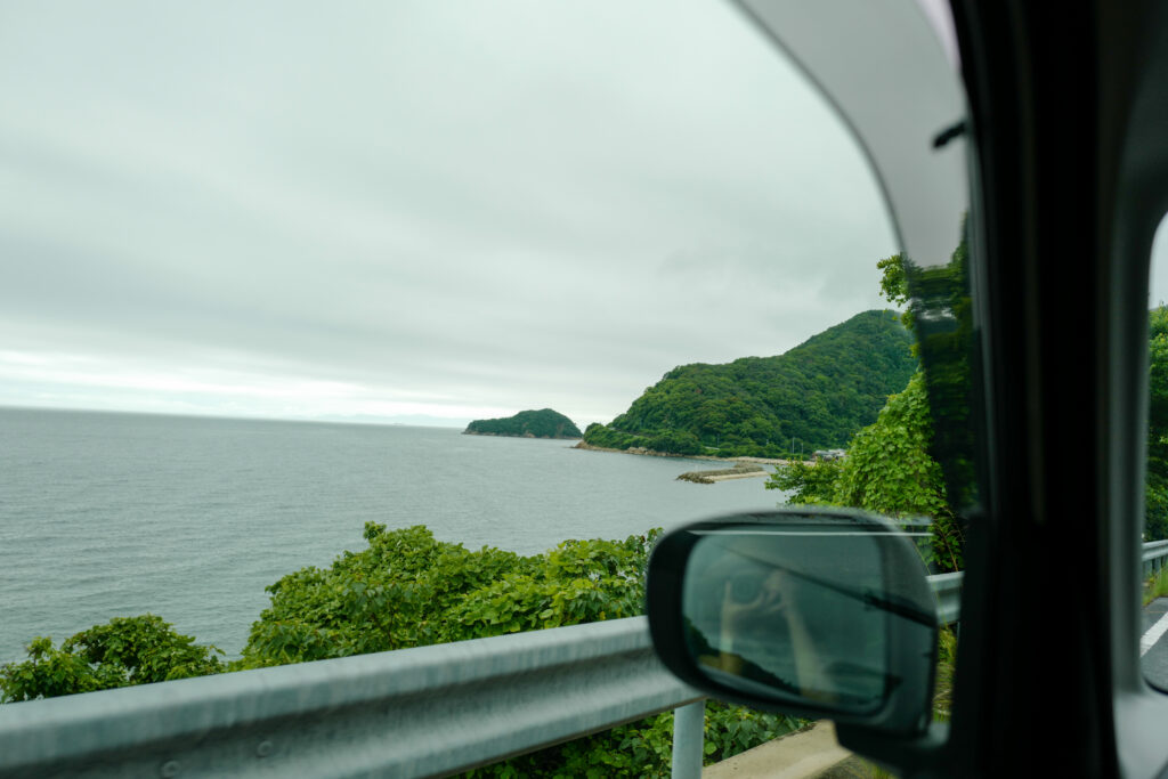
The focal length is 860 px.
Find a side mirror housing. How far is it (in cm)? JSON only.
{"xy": [799, 615], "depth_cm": 66.7}
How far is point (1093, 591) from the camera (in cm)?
60.1
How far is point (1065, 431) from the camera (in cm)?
60.3
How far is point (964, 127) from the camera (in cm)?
60.4
